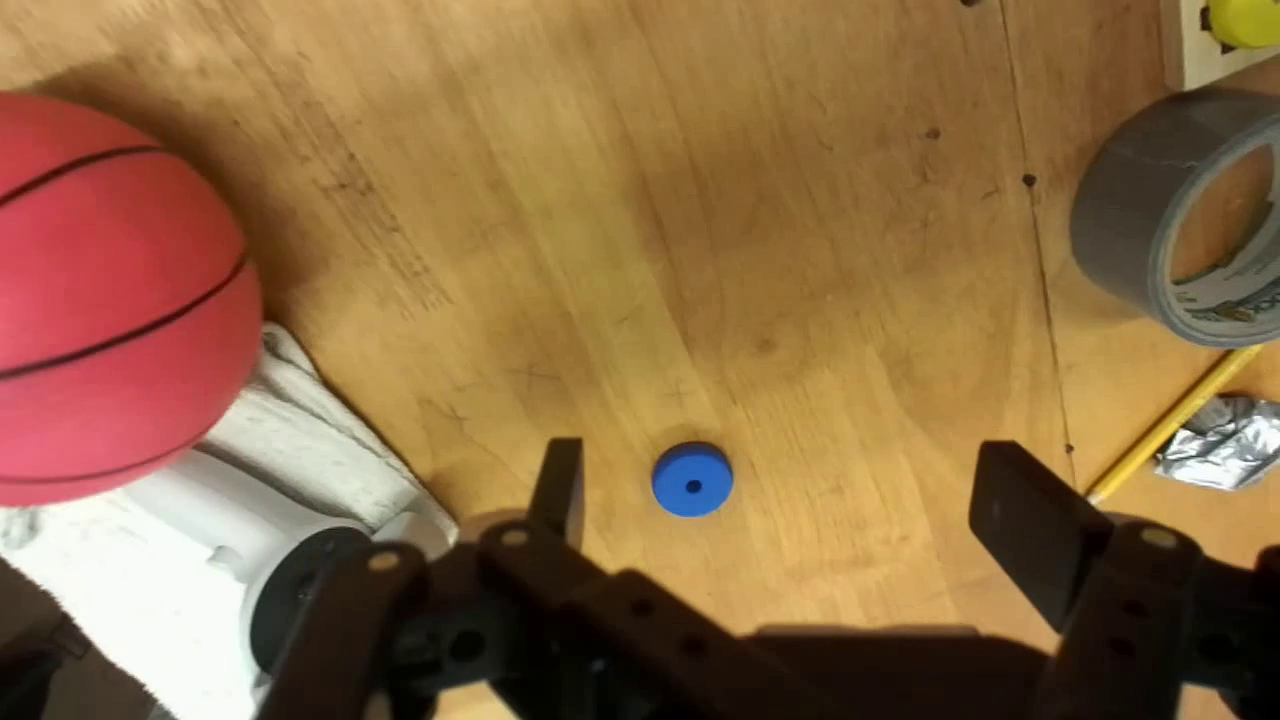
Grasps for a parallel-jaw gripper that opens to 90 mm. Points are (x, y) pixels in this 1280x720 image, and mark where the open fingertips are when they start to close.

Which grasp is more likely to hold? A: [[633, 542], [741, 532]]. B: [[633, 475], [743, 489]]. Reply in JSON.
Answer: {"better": "B", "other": "misses"}

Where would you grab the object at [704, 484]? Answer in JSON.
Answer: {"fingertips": [[631, 490], [751, 461]]}

